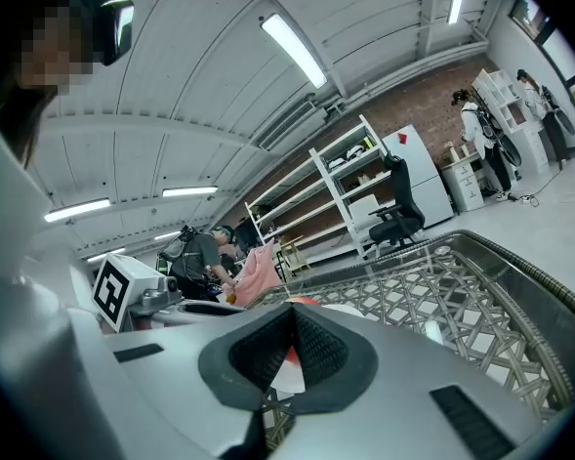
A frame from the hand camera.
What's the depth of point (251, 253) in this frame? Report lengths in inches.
80.4 in.
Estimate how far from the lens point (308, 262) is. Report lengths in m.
2.926 m.
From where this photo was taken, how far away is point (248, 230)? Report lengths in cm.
399.1 cm.
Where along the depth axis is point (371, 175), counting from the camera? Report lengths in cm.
240.0 cm.
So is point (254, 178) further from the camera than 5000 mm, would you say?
Nope.
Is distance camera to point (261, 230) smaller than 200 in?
Yep.
